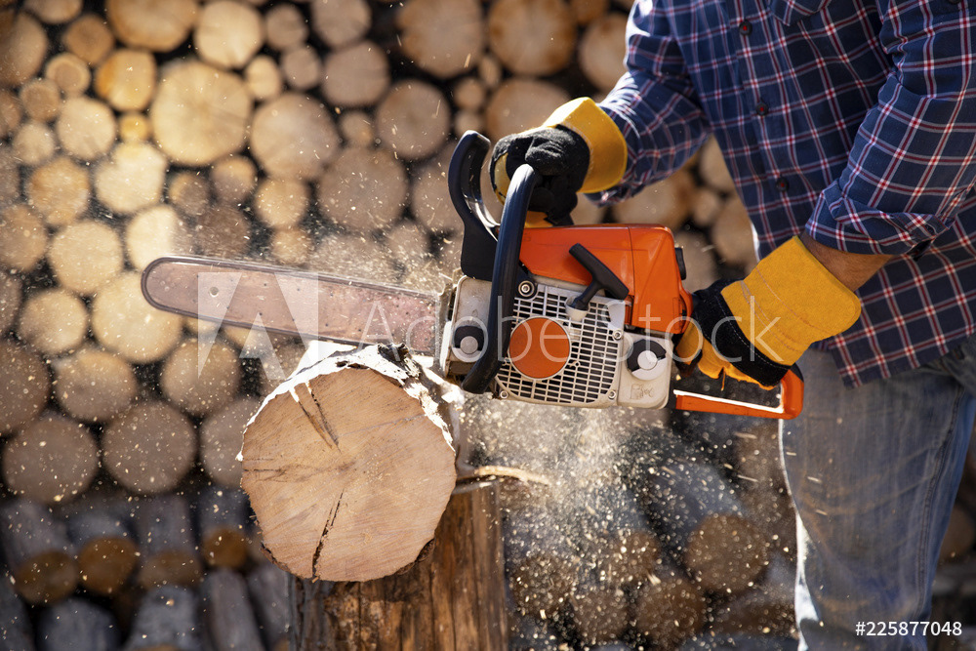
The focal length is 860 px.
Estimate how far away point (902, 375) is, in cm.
115.9
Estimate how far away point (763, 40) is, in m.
1.136
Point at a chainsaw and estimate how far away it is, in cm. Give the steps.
Position in the image: (493, 307)
Opposite edges: (146, 268), (800, 381)
Size in pixels = √((800 − 146)² + (381 − 268)²) = 664 px
Actual size ≈ 80.6 cm
Distance from the camera = focal length × actual size / size in pixels = 860 × 80.6 / 664 = 104.4 cm
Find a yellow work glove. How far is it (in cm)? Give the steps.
Position in the image: (766, 317)
Opposite edges: (678, 360), (840, 282)
Size in pixels = √((840 − 678)² + (360 − 282)²) = 180 px
Actual size ≈ 21.5 cm
Distance from the camera = focal length × actual size / size in pixels = 860 × 21.5 / 180 = 102.7 cm
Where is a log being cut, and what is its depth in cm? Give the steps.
Position in the image: (350, 466)
Opposite edges: (311, 577), (389, 348)
Size in pixels = √((389 − 311)² + (577 − 348)²) = 242 px
Actual size ≈ 28.5 cm
Distance from the camera = focal length × actual size / size in pixels = 860 × 28.5 / 242 = 101.3 cm
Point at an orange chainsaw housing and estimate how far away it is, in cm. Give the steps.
Position in the image: (625, 260)
Opposite edges: (525, 230), (689, 297)
Size in pixels = √((689 − 525)² + (297 − 230)²) = 177 px
Actual size ≈ 21.6 cm
Distance from the camera = focal length × actual size / size in pixels = 860 × 21.6 / 177 = 104.9 cm
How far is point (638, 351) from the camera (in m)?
1.042
